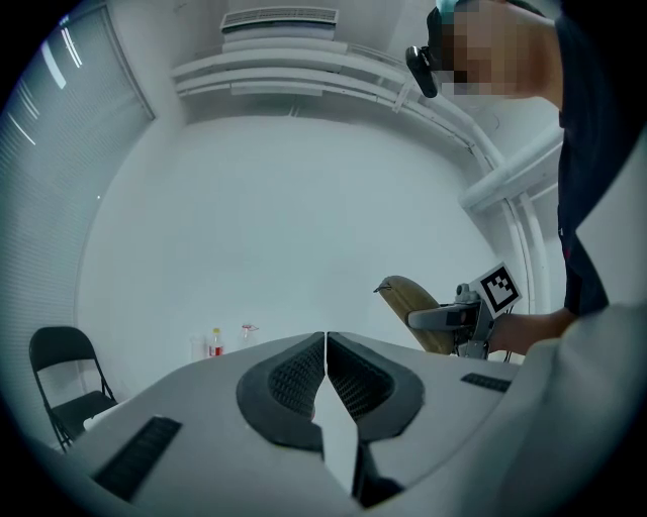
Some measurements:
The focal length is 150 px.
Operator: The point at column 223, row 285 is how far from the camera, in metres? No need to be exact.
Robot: 0.66m
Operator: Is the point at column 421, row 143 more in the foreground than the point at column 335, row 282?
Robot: no
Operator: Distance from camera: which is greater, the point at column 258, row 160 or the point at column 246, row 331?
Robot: the point at column 258, row 160
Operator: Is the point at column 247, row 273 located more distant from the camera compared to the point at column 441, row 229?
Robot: no
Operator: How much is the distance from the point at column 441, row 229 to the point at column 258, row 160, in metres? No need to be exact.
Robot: 1.40m
